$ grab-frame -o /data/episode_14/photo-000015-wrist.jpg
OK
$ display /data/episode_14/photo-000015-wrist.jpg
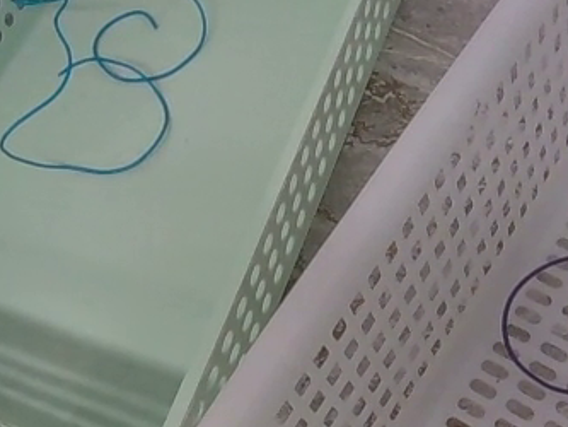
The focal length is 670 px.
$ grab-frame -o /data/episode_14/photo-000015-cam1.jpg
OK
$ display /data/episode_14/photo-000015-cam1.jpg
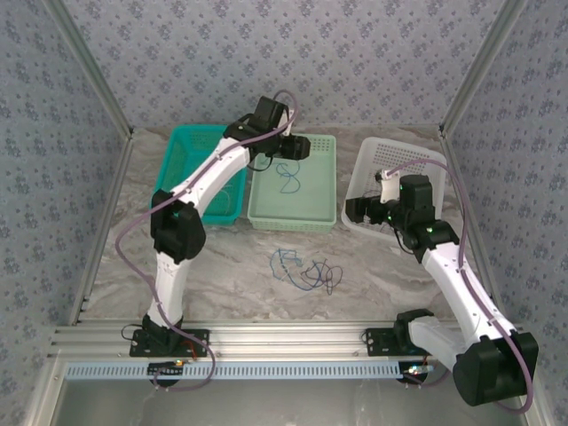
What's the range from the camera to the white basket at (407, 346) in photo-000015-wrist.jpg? 25.4 centimetres, roughly.
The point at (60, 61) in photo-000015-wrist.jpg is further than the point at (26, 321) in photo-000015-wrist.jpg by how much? 8.9 centimetres behind.
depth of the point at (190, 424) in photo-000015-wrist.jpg Approximately 21.9 centimetres.
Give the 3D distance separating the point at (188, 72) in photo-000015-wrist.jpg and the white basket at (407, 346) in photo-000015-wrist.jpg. It comes to 22.2 centimetres.
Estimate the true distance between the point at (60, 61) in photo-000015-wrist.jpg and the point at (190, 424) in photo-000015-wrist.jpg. Estimated: 28.7 centimetres.
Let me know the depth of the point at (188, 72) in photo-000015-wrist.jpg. The camera is 39.7 centimetres from the point at (188, 72) in photo-000015-wrist.jpg.
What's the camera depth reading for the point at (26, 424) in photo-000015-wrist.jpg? The camera is 30.6 centimetres from the point at (26, 424) in photo-000015-wrist.jpg.
